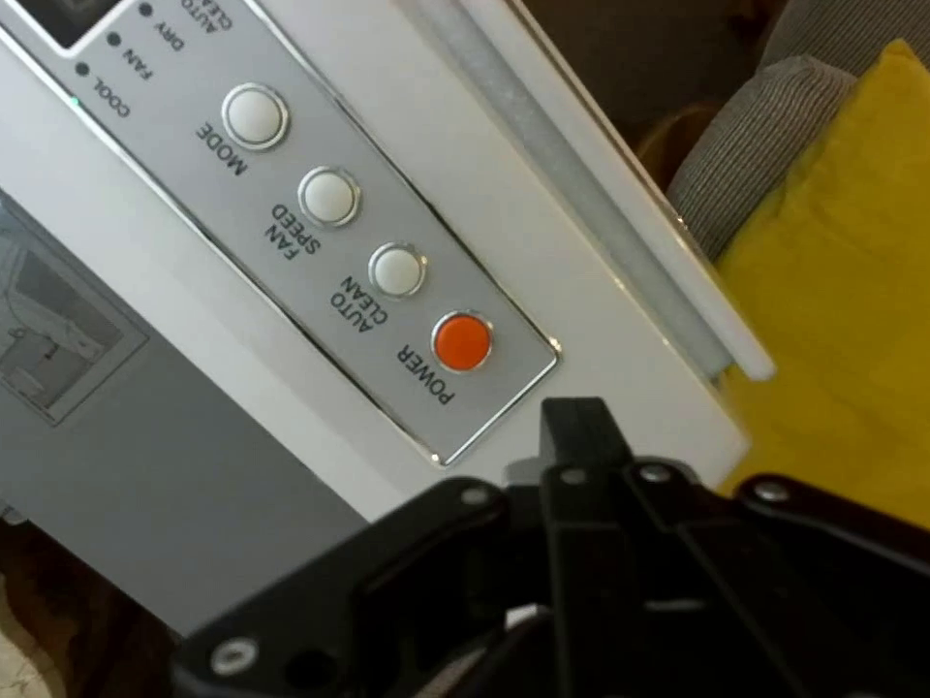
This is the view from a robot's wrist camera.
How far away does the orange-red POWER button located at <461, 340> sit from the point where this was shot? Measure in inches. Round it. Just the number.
8
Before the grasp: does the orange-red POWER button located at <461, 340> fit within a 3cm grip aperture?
yep
